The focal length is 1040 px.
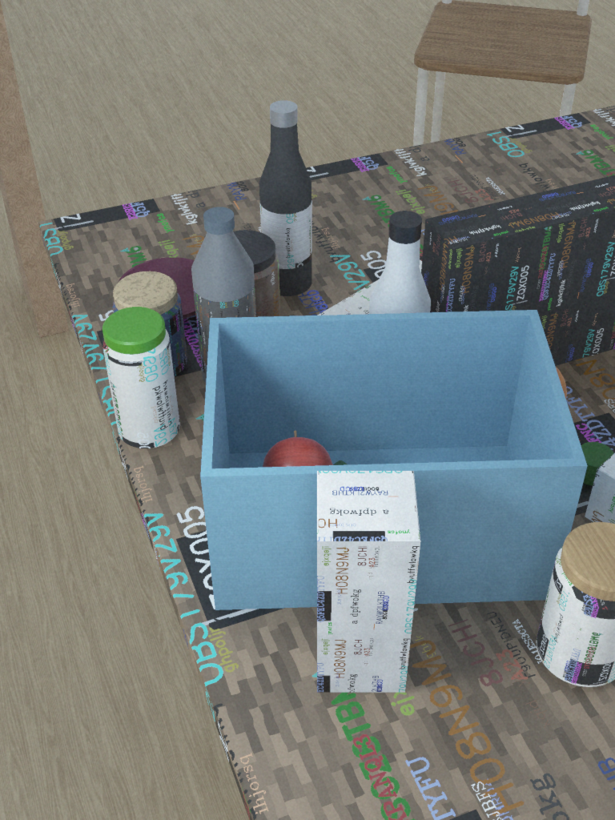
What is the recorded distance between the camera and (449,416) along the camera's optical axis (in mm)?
1027

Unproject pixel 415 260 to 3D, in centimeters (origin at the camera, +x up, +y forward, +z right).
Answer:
(14.0, 97.0, 10.1)

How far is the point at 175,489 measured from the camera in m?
1.020

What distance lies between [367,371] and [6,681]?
46.42 inches

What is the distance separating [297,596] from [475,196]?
2.390 ft

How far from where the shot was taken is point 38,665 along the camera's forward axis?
1.881 m

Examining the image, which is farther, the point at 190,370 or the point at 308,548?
the point at 190,370

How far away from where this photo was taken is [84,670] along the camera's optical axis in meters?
1.873

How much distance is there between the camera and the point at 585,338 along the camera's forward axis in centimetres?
114.3

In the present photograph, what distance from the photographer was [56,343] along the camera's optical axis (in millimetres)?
2564

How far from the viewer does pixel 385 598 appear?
2.512ft

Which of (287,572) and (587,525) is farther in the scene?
(287,572)

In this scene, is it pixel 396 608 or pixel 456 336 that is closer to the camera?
pixel 396 608

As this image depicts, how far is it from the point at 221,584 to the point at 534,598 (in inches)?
10.90

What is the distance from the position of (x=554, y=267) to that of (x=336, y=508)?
0.442 metres

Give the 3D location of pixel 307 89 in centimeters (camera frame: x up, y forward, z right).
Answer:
(111.1, 358.7, -0.1)

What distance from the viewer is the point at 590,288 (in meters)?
1.094

